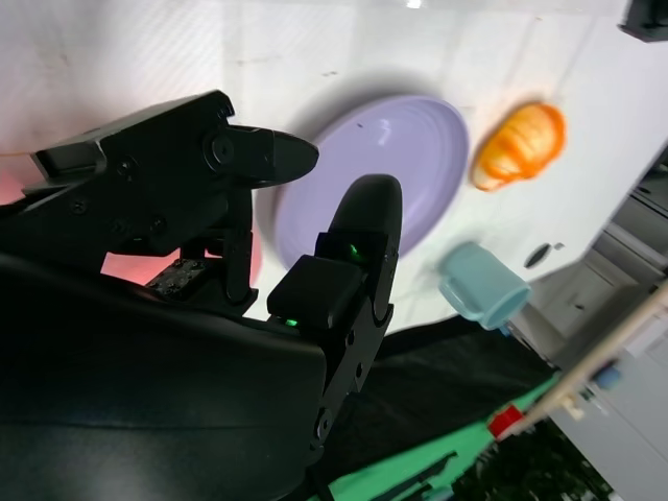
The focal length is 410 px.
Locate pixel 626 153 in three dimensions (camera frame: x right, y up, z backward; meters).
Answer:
(0.434, 0.149, -0.608)

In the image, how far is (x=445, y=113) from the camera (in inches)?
13.13

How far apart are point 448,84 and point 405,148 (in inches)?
2.49

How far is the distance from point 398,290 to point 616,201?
1.522ft

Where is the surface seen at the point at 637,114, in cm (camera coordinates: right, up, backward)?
(40.3, 18.7, -54.6)

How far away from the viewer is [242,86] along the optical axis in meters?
0.261

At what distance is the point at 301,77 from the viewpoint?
277 millimetres

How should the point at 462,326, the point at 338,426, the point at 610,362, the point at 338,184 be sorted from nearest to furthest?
the point at 338,184
the point at 338,426
the point at 462,326
the point at 610,362

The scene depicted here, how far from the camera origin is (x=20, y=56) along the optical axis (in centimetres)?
19.6

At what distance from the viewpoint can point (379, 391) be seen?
2.959 ft

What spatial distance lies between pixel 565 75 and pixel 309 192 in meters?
0.299

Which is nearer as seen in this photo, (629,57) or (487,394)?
(629,57)

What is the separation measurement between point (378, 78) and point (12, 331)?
304 mm

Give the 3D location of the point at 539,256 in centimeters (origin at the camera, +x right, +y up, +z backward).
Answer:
(35.2, -0.4, -71.4)

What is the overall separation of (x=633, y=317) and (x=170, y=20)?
1.907m

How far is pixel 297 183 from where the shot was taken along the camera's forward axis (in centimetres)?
32.0

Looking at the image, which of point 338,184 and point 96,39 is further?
point 338,184

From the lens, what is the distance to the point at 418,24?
0.967ft

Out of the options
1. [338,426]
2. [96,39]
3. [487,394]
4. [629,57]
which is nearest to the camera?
[96,39]

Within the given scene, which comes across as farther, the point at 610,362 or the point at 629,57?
the point at 610,362

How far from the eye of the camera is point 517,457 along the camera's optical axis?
423.7 centimetres

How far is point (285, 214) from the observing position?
12.94 inches

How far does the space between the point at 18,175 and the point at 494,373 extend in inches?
41.73
